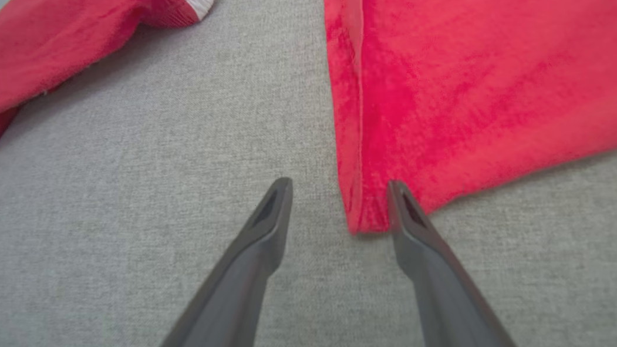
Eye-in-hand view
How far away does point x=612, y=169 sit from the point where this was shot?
I'd say 9.2cm.
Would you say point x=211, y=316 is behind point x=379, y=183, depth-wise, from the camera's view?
no
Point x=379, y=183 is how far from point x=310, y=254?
Around 3.9cm, point to point.
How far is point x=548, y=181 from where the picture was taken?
The camera is 9.7cm from point x=548, y=181.
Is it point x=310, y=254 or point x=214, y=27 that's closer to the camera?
Pretty sure it's point x=310, y=254.
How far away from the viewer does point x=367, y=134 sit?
Point x=367, y=134 sits about 12.1cm away.
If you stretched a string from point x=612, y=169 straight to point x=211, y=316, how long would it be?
roughly 13.8cm
